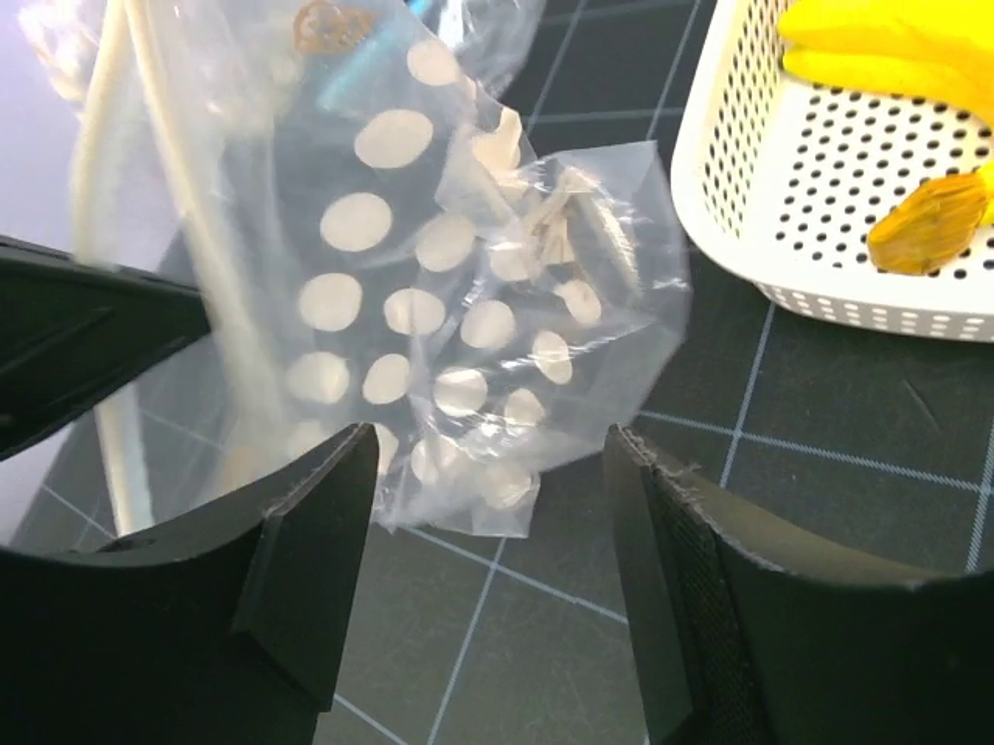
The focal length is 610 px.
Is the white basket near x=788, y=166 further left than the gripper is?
No

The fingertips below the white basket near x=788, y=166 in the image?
Yes

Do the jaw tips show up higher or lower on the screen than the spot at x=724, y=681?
Higher

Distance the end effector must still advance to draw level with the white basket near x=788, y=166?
9.3 in

